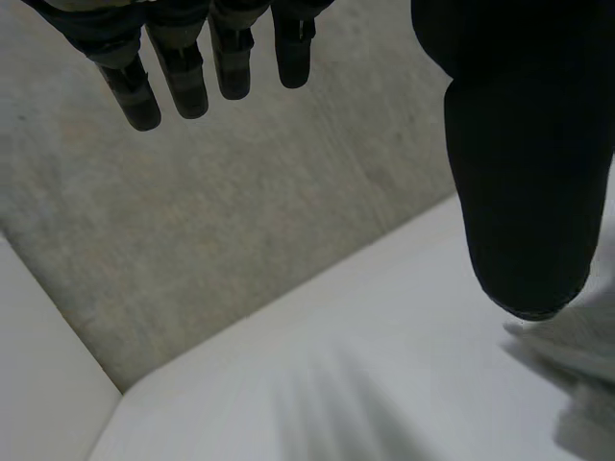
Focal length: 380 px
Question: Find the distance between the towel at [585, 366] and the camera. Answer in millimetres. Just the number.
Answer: 244

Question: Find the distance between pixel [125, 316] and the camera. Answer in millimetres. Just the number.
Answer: 654

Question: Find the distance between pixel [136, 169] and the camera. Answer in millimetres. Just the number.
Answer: 623

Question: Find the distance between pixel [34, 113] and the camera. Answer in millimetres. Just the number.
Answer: 585

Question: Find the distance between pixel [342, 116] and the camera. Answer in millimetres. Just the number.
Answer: 673

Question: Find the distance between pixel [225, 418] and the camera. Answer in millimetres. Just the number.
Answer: 407

